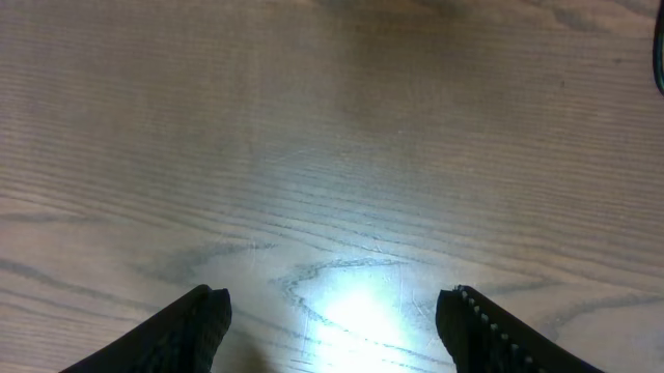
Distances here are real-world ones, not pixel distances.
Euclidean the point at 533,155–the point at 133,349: 261 mm.
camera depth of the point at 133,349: 61 mm.
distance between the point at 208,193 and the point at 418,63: 185 mm.
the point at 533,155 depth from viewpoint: 242 mm.
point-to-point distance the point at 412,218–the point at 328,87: 115 mm.
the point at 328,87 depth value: 245 mm.
